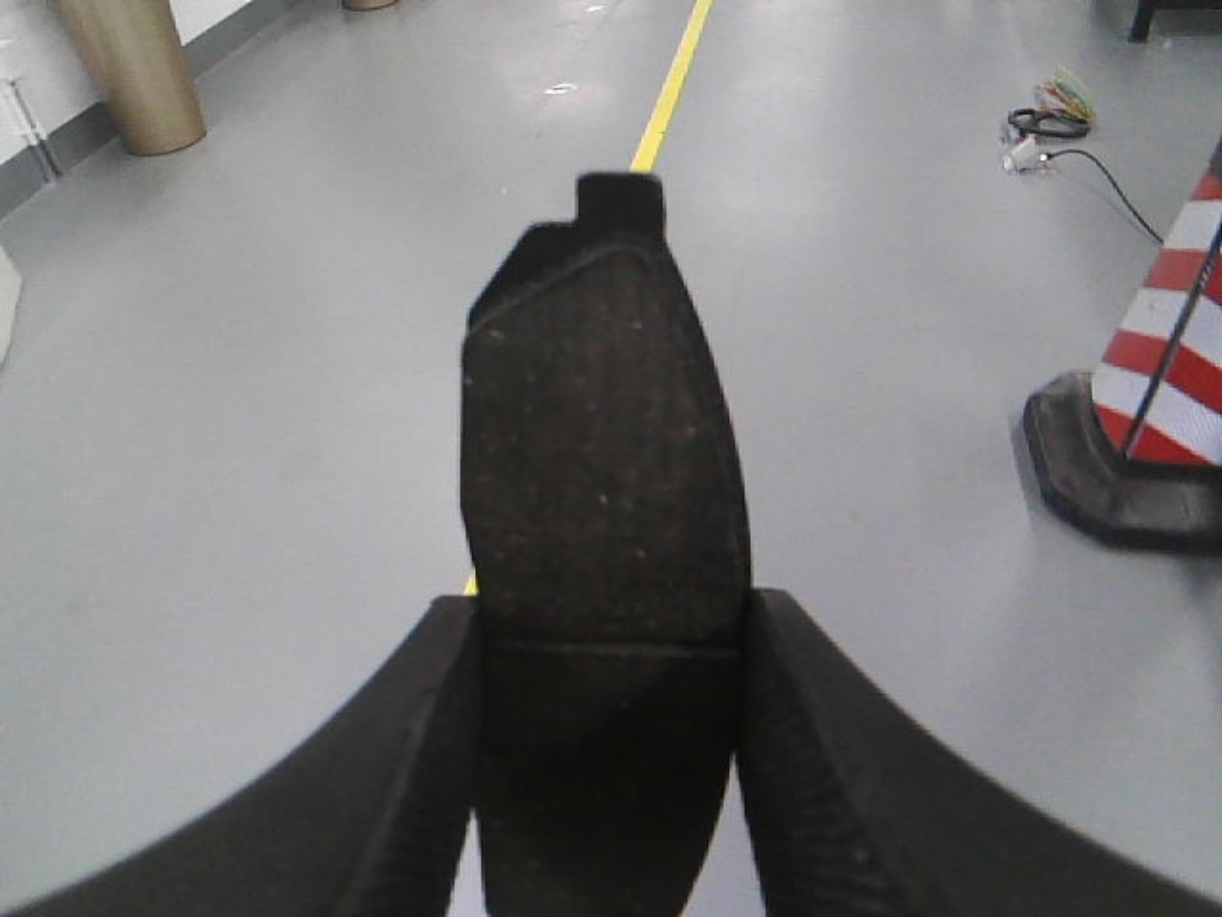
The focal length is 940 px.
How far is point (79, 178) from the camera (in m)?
2.777
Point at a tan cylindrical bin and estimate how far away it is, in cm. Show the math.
Location: (128, 75)
Edges: (95, 82), (184, 53)
Size in the image = √((184 - 95)² + (82 - 53)²) = 94 px
Real size ≈ 25.8 cm
Distance from the camera = focal length × real size / size in the image = 940 × 25.8 / 94 = 258.0 cm
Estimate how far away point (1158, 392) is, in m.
1.365
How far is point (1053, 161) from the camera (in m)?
2.389
